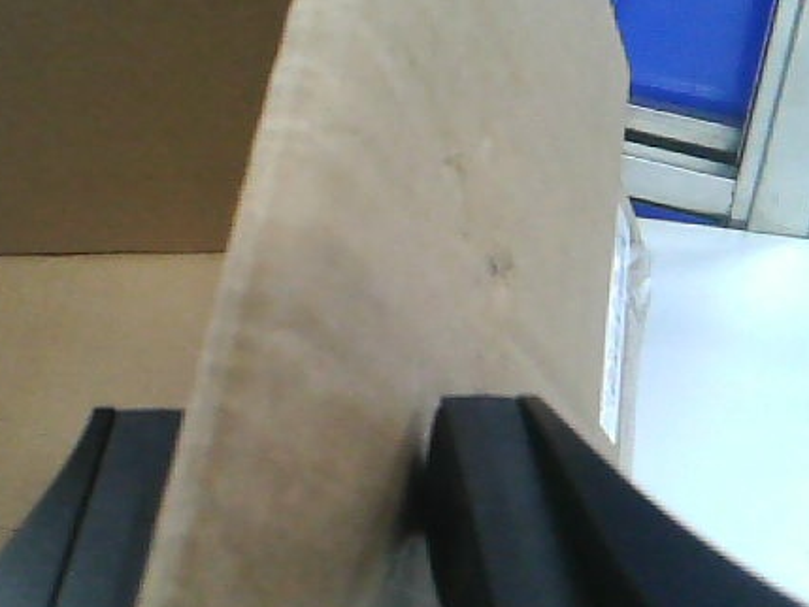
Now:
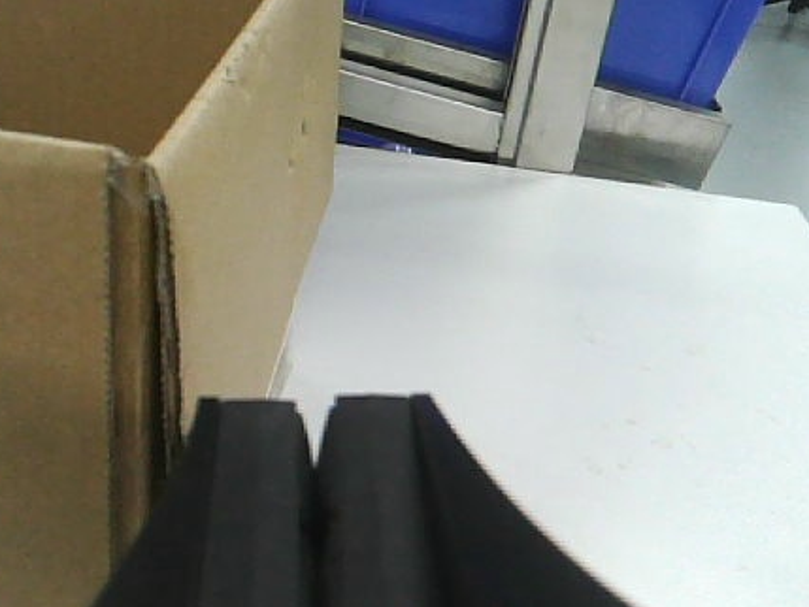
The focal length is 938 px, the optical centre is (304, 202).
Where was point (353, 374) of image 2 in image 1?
hidden
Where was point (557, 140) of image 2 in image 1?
[792, 201]
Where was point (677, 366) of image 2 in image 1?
out of view
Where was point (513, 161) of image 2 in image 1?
[746, 223]
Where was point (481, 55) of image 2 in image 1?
[712, 121]
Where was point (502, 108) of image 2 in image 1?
[734, 171]
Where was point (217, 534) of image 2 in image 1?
on the gripper
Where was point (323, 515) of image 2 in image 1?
on the gripper
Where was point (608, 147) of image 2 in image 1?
out of view
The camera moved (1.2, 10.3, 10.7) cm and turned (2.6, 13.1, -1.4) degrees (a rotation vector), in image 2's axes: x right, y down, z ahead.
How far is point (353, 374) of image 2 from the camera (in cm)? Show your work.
In image 1: hidden, so can't triangulate
Estimated depth ≈ 53.6 cm
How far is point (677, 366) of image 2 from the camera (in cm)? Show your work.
In image 1: out of view, so can't triangulate
Estimated depth ≈ 57.2 cm
